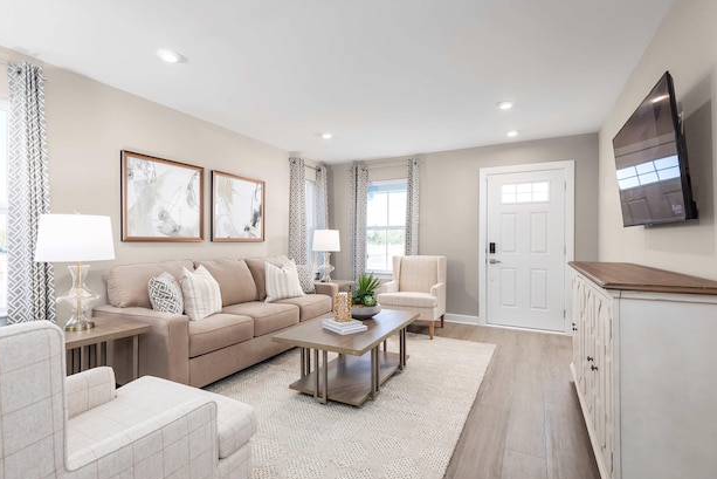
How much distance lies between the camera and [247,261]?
4.01 meters

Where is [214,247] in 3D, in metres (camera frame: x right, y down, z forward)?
(-1.58, 0.09, 3.88)

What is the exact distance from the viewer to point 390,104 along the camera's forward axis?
3266mm

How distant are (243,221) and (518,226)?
3420mm

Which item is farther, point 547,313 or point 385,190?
point 385,190

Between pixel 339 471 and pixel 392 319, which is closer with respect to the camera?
pixel 339 471

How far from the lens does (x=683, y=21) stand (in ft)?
5.71

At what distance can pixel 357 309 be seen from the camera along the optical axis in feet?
9.63

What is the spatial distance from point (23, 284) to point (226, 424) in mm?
2020

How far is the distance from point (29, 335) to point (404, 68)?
254cm

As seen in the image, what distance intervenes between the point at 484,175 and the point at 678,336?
12.0ft

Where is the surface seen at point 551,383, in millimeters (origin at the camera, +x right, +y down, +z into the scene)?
(1522, 1133, 2748)

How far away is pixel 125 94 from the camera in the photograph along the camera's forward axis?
3.00m

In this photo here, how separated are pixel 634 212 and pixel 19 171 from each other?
156 inches

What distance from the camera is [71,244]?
7.05ft

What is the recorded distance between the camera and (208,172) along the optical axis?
3.79 m

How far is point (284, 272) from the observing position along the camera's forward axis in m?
3.90

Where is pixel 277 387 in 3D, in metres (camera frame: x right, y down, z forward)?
(-0.62, 1.13, 2.70)

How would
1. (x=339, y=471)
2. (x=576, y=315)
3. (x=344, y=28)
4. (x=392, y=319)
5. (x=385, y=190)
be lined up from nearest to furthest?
(x=339, y=471) → (x=344, y=28) → (x=576, y=315) → (x=392, y=319) → (x=385, y=190)

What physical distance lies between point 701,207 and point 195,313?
10.5 feet

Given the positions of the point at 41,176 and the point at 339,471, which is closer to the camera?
the point at 339,471

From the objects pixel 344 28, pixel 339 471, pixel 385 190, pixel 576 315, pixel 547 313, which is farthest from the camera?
pixel 385 190

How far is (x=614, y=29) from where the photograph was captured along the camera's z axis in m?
2.09
